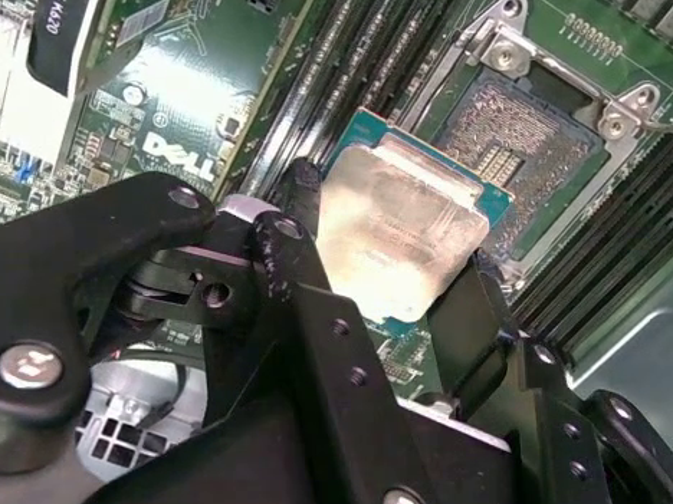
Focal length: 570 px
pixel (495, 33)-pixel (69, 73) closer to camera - pixel (69, 73)
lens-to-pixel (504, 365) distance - 11.7 cm
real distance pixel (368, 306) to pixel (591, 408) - 6.3 cm
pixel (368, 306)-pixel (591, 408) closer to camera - pixel (591, 408)
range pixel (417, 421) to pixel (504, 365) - 3.9 cm
